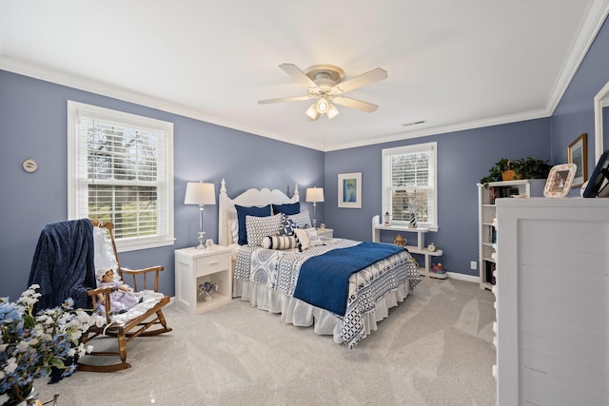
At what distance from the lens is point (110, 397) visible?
1776 millimetres

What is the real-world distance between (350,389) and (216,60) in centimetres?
278

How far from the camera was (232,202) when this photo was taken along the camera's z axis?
4.01m

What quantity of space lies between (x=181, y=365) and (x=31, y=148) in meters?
2.34

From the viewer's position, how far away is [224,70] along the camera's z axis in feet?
8.10

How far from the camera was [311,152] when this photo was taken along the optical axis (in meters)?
5.68

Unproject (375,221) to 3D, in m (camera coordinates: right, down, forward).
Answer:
(1.31, 0.33, 4.93)

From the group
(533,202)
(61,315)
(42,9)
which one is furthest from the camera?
(42,9)

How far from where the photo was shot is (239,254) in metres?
3.52

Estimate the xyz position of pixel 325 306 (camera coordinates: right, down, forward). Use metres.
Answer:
(0.20, 0.96, 2.45)

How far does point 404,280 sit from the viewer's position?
338cm

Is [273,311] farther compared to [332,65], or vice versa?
[273,311]

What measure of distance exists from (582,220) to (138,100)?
3.77m

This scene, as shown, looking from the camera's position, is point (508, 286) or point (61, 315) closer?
point (61, 315)

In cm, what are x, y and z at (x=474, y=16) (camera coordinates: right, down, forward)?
(112, -123, 175)

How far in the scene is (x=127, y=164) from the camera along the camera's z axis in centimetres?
304

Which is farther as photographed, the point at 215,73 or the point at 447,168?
the point at 447,168

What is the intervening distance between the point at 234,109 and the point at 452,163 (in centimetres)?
349

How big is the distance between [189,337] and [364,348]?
164 centimetres

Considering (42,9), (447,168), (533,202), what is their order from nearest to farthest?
(533,202), (42,9), (447,168)

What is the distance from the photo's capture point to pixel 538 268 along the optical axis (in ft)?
3.27

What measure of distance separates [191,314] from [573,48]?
14.2 ft

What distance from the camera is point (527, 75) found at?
2.59 meters
